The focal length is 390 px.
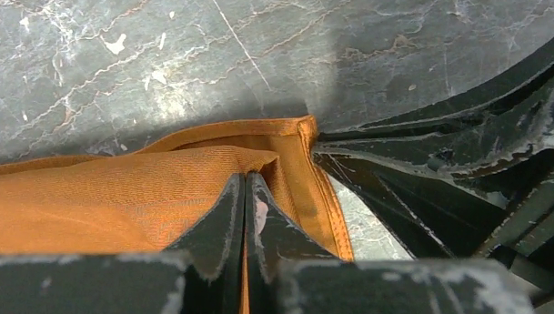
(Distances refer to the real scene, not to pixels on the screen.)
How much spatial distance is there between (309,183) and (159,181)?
0.074 metres

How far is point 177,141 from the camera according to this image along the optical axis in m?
0.195

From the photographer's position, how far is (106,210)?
0.590 feet

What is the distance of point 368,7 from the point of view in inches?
7.03

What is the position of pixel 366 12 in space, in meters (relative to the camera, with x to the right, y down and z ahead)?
(0.041, -0.066, 0.179)

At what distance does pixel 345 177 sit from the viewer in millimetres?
182

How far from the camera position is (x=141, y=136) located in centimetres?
19.8

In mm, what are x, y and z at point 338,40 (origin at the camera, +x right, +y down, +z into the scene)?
(29, -55, 183)

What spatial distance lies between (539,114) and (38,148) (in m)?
0.215

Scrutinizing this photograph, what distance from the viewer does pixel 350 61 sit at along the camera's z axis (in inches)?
7.34

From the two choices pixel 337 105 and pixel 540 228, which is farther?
pixel 337 105

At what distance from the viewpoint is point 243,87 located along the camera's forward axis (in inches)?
7.48

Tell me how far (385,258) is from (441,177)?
0.114 meters

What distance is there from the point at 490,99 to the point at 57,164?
197mm

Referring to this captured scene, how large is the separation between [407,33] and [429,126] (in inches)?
2.52

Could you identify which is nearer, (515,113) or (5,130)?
(515,113)

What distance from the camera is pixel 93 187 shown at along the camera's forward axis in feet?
0.574

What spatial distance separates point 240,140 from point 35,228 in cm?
11.1

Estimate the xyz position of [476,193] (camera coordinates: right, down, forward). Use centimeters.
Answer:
(5.7, 1.0, 11.7)

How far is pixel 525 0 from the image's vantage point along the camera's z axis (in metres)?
0.178

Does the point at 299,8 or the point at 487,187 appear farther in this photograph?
the point at 299,8
